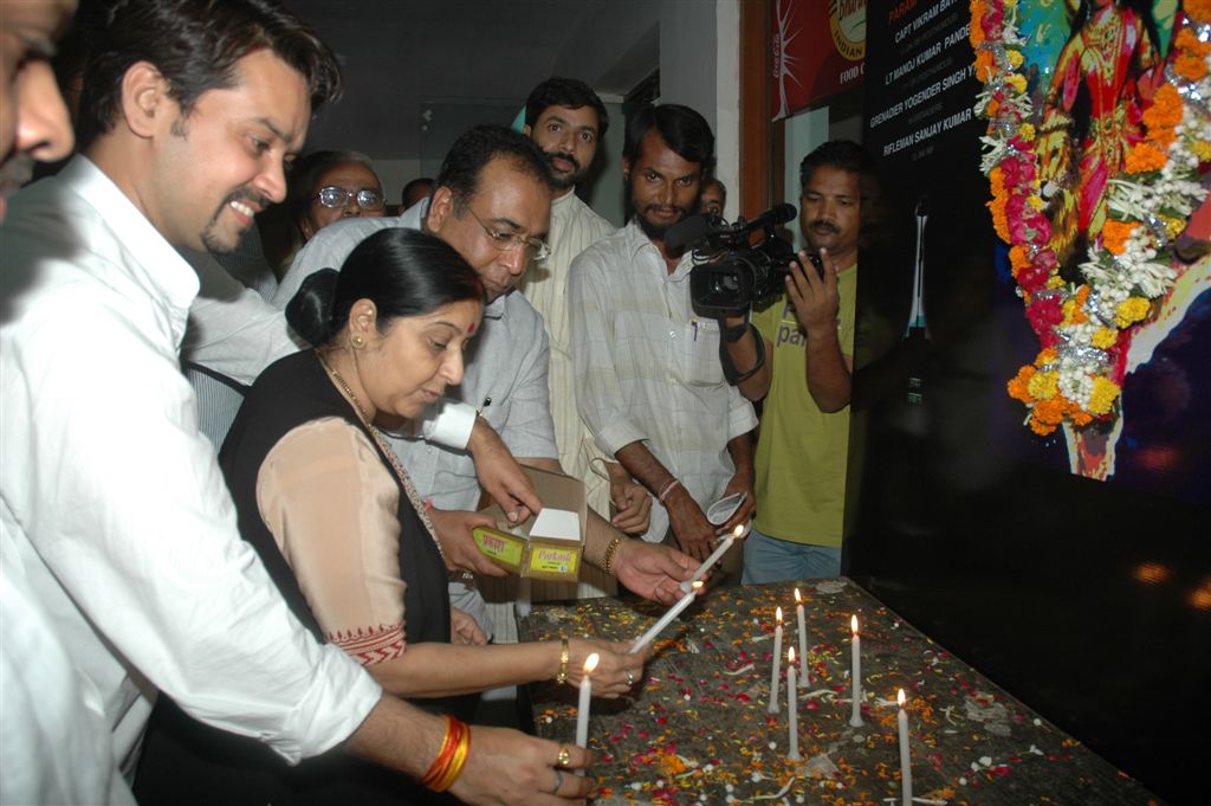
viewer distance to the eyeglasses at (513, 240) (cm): 181
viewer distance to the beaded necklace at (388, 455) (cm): 140
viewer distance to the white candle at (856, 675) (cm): 143
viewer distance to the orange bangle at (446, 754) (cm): 116
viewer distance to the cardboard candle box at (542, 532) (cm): 153
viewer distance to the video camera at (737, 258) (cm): 218
